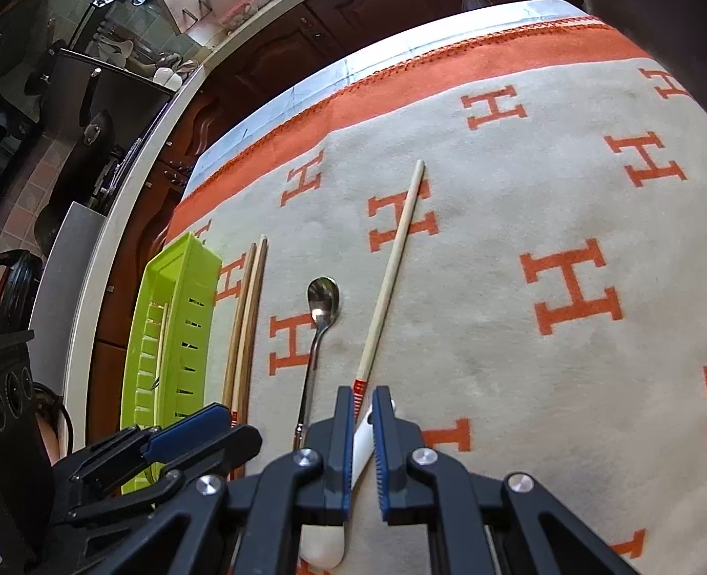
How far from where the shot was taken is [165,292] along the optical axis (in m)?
0.334

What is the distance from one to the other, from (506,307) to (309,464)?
0.117 meters

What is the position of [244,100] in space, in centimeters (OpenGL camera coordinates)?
(-34.5, 60.0, -82.7)

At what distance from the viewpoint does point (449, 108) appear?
211mm

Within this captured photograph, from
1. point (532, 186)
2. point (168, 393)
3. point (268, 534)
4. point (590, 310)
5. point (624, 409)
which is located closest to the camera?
point (268, 534)

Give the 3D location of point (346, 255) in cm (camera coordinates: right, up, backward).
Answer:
(-0.5, 2.1, -20.9)

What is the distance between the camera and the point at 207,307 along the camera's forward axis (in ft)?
0.895

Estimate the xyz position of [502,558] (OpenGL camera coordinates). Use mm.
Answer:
(35, -64, -47)

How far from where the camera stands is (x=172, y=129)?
58.7 centimetres

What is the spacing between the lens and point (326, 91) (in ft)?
1.097

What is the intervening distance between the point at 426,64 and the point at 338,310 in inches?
10.17

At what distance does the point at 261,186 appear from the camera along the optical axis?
0.310 meters

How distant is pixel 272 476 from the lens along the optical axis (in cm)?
6.7

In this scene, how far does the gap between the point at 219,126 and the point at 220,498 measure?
0.912 metres

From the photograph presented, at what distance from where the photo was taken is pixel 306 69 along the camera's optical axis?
2.466 feet

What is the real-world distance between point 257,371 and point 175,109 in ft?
2.375

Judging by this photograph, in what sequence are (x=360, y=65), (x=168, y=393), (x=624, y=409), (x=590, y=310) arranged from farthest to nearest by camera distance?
(x=360, y=65) > (x=168, y=393) > (x=590, y=310) > (x=624, y=409)

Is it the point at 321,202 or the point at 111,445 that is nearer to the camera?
the point at 111,445

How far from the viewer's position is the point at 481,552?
41mm

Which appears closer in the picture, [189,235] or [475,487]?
[475,487]

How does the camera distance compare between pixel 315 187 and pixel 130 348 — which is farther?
pixel 130 348

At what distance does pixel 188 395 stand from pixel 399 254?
0.207 m

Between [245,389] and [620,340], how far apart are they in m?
0.236
